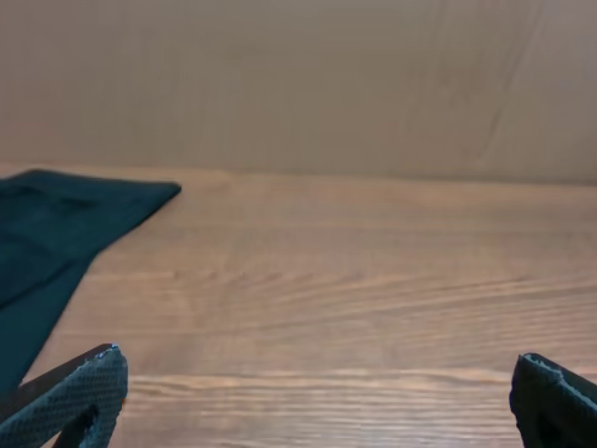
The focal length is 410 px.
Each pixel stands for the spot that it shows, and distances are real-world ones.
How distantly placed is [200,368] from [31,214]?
0.29 meters

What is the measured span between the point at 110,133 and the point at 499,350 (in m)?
0.55

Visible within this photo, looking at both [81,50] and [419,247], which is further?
[81,50]

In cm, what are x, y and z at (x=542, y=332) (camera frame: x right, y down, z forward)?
(21.9, 9.7, 34.6)

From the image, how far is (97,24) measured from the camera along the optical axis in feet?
1.65

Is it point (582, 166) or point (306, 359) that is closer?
point (306, 359)

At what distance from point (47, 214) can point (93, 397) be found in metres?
0.44

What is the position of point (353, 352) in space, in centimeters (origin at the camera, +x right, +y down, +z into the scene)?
(4.4, 10.2, 31.9)

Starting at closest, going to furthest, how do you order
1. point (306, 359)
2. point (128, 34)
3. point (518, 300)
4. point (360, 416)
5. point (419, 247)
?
1. point (360, 416)
2. point (306, 359)
3. point (518, 300)
4. point (419, 247)
5. point (128, 34)

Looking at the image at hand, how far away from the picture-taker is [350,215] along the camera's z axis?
516 mm

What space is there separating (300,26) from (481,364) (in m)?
0.44

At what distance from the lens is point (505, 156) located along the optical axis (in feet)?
2.05

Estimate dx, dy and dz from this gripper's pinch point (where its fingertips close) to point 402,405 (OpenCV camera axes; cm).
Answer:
(6.8, 9.3, 18.4)

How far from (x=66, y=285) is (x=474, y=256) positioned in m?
0.41

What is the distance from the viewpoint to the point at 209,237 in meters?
0.45

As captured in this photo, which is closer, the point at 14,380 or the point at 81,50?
the point at 14,380

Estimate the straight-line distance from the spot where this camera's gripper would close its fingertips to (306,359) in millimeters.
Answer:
228

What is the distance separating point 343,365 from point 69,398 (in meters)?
0.25

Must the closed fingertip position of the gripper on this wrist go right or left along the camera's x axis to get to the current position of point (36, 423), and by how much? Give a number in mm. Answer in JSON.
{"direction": "left", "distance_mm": 48}

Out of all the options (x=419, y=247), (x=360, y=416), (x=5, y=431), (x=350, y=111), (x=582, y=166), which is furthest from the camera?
(x=582, y=166)

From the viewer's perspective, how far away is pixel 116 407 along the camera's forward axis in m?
0.10

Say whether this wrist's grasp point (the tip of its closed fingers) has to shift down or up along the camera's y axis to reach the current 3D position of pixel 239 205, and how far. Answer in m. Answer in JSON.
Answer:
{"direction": "up", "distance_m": 0.057}

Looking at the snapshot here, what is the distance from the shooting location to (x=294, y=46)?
1.723 feet

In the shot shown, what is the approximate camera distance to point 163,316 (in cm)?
34.4

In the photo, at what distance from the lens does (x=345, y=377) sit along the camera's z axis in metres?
0.30

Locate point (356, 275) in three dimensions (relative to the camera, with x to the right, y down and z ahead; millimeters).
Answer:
(59, 52, 406)

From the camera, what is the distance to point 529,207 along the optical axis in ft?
1.87
